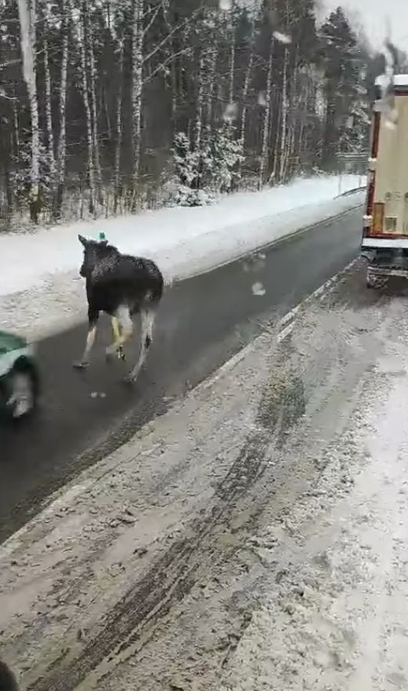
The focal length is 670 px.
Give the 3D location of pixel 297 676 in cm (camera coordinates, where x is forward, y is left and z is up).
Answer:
(303, -42, -149)

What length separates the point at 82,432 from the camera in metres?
5.68

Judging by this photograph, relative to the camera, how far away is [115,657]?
316 centimetres

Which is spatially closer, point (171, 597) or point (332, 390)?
point (171, 597)

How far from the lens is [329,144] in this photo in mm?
44602

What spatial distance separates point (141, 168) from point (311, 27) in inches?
548

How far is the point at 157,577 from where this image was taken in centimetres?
377

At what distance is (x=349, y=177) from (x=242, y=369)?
1645 inches

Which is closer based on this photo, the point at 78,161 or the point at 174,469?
the point at 174,469

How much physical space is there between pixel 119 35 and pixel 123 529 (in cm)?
2340

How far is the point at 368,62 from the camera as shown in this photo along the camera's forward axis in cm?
3456

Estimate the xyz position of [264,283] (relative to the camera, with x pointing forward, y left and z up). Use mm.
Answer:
(12276, -1109, 1131)

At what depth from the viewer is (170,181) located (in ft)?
85.8

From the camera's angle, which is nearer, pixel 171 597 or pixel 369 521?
pixel 171 597

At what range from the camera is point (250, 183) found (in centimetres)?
3412

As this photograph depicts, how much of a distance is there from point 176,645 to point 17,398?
3227 mm

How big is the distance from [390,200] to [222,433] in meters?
6.83

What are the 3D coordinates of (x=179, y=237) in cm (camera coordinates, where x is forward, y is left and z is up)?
(1814, 66, 292)

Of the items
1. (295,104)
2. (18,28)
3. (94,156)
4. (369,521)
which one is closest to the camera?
(369,521)

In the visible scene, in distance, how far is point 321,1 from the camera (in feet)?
81.0

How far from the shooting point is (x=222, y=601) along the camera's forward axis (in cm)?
357

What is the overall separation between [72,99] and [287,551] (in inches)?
956

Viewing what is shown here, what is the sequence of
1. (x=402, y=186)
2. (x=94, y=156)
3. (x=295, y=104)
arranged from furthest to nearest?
(x=295, y=104) > (x=94, y=156) > (x=402, y=186)
